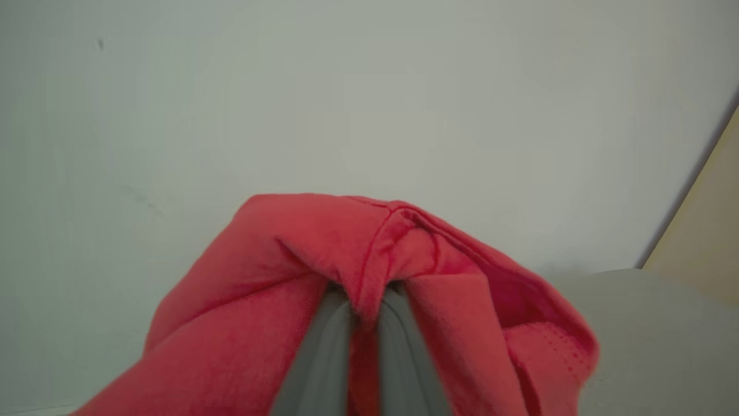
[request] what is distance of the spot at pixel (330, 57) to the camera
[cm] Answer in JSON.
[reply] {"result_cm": 32.4}
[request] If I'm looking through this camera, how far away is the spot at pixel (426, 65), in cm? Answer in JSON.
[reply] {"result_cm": 36.0}
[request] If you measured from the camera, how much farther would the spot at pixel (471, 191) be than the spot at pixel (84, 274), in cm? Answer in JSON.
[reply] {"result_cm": 13.3}
